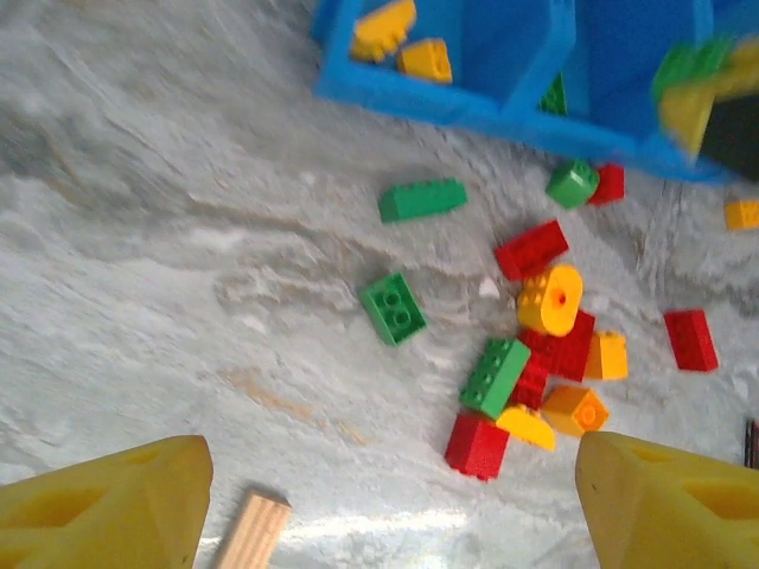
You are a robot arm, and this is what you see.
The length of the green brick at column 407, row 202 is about 0.069 m.
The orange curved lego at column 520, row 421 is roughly 0.026 m across.
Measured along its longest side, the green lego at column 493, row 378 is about 0.064 m.
